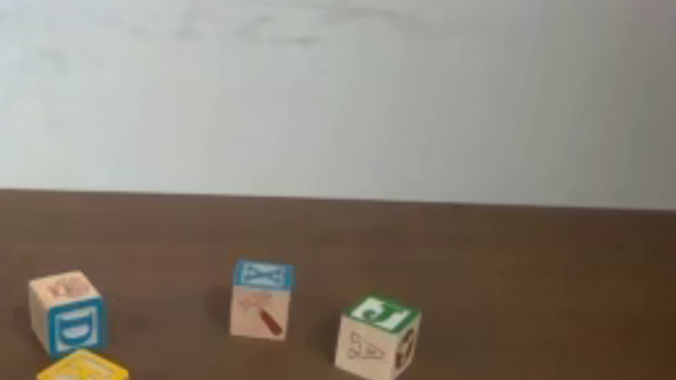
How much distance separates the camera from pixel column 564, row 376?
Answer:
46.9 centimeters
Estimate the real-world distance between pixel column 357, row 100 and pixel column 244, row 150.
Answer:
8.7 centimeters
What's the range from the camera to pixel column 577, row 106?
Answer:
66.6 centimeters
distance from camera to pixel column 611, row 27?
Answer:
64.6 centimeters
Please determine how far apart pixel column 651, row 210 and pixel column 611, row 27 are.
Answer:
14.6 centimeters
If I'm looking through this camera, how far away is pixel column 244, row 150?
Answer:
63.3 centimeters
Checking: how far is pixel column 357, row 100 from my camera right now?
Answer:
63.3 centimeters
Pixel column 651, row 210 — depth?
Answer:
70.2 centimeters
